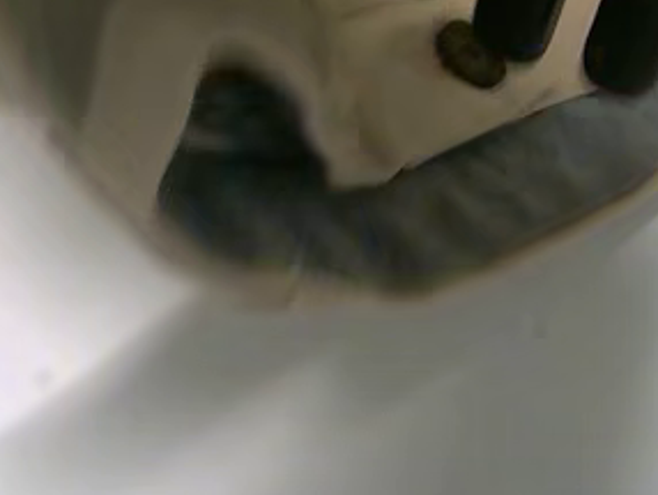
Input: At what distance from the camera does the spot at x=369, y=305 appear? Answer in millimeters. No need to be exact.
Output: 191 millimeters
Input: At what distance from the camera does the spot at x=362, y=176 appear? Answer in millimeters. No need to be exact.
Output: 209 millimeters
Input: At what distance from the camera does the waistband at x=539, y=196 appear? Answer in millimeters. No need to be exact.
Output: 211 millimeters
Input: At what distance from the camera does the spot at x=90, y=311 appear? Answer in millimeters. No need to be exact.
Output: 185 millimeters
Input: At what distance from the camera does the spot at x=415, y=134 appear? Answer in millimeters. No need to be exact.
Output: 218 millimeters
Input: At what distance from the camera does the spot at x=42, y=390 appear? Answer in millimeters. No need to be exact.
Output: 174 millimeters
